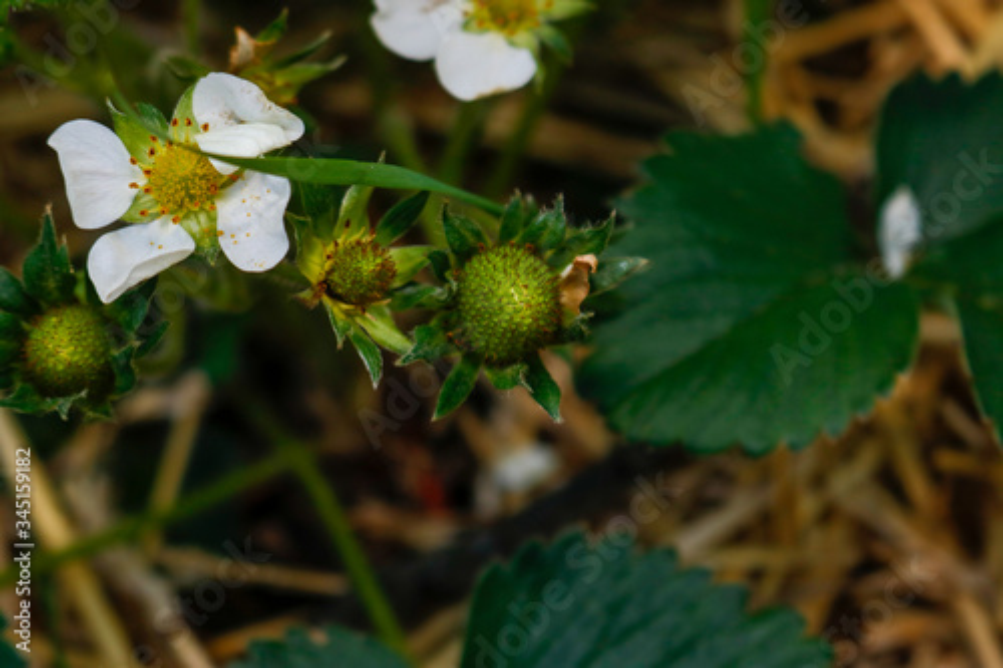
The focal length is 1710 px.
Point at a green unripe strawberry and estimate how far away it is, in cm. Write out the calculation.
Position in the image: (508, 303)
Edges: (500, 364), (512, 245)
Size in pixels = sqrt((512 - 500)^2 + (364 - 245)^2) = 120 px
Physical size ≈ 1.1 cm
Depth = focal length * physical size / size in pixels = 1710 * 1.1 / 120 = 15.7 cm
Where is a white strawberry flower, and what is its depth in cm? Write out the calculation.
Position in the image: (179, 183)
Edges: (75, 219), (301, 135)
Size in pixels = sqrt((301 - 75)^2 + (219 - 135)^2) = 241 px
Physical size ≈ 2.3 cm
Depth = focal length * physical size / size in pixels = 1710 * 2.3 / 241 = 16.3 cm
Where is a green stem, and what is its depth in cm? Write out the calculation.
Position in the image: (333, 526)
Edges: (253, 402), (406, 656)
Size in pixels = sqrt((406 - 253)^2 + (656 - 402)^2) = 297 px
Physical size ≈ 3.8 cm
Depth = focal length * physical size / size in pixels = 1710 * 3.8 / 297 = 21.9 cm
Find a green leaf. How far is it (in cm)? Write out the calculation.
Position in the image: (745, 303)
Edges: (745, 139), (749, 448)
Size in pixels = sqrt((749 - 745)^2 + (448 - 139)^2) = 309 px
Physical size ≈ 3.6 cm
Depth = focal length * physical size / size in pixels = 1710 * 3.6 / 309 = 19.9 cm
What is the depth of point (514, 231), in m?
0.169
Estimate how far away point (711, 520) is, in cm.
23.3
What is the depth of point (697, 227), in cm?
20.4
